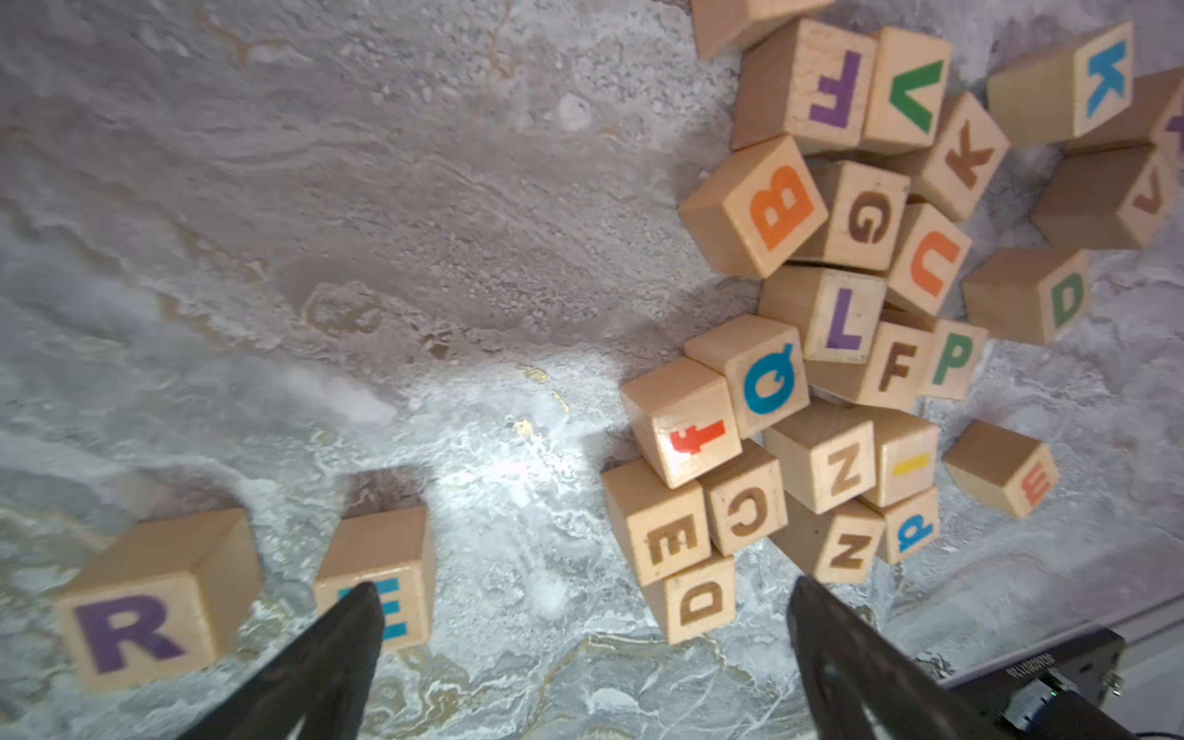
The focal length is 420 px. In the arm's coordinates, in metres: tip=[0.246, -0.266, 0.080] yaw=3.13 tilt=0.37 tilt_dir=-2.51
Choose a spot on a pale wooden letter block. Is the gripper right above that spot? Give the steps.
Pale wooden letter block: pixel (154, 607)
Where the gripper would land: (534, 459)
Gap right in the image ≈ -0.104 m
Gap up in the image ≈ -0.011 m
Image right, in the arm's axes = (cos(yaw), sin(yaw)) = (cos(3.13), sin(3.13)) = (-1.000, 0.012)
Image up, in the arm's axes = (-sin(yaw), cos(yaw)) = (-0.012, -1.000)
Move = gap right · image right + gap up · image up = -0.104 · (-1.000, 0.012) + (-0.011) · (-0.012, -1.000) = (0.104, 0.010) m
Goal = tip + move = (0.246, -0.266) + (0.104, 0.010) = (0.350, -0.256) m
Distance to move = √(0.104² + 0.010²) = 0.104 m
Lined up (within 0.02 m)? 0.104 ≥ 0.02, so no
